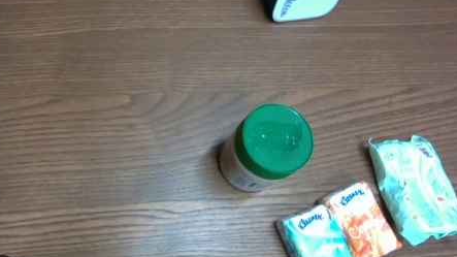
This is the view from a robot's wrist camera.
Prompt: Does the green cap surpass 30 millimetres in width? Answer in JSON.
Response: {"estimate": true}

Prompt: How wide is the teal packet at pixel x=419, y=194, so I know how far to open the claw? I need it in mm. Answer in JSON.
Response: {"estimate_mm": 76}

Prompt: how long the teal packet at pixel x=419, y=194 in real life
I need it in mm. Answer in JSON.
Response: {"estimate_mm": 108}

